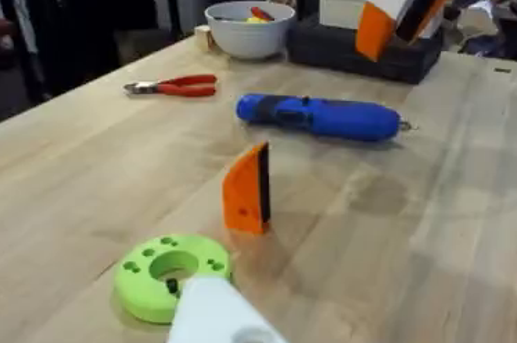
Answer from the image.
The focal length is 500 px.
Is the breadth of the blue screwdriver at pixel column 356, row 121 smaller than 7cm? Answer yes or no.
yes

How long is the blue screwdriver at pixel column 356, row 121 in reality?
approximately 22.6cm

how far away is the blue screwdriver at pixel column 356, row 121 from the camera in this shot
approximately 59.8cm

